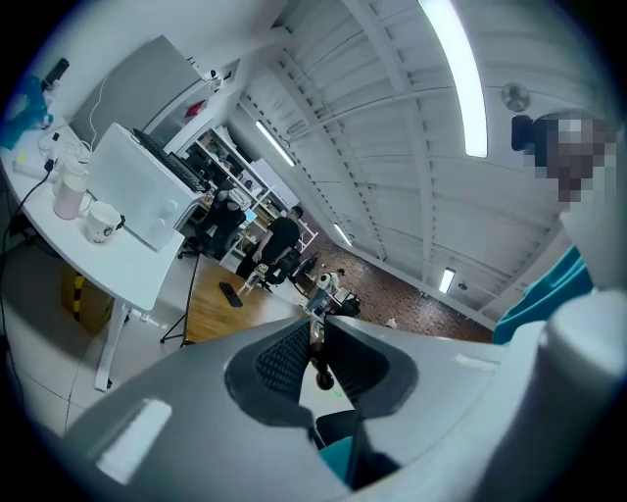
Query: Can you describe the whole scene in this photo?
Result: A fisheye view from a gripper shows a tilted indoor workspace with desks, shelves and long bright ceiling lights. A white desk on the left holds mugs and other items, while people in dark clothing are in the background near a wooden table. The gripper's dark jaws are at the bottom, and a person with a blurred face is at the upper right.
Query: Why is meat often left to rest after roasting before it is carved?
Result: Resting helps the meat keep its juices when it is cut.
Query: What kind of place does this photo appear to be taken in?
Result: An indoor workshop or office space
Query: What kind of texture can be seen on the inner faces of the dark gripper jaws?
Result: The inner faces have a raised, grid-like textured pattern.
Query: The spot at pixel (277, 344): less than 50 millimetres from camera?
Result: no
Query: Pick the farther one: the spot at pixel (313, 357) or the spot at pixel (239, 346).
Result: spot at pixel (313, 357)
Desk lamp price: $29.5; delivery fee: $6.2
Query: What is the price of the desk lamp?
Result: $29.5
Query: How much distance separates the camera from the spot at pixel (226, 339) (millimeters)? Number only.
Result: 63
Query: checking depth order, the spot at pixel (217, 363) or the point at (316, 355) nearer the camera?
Result: spot at pixel (217, 363)
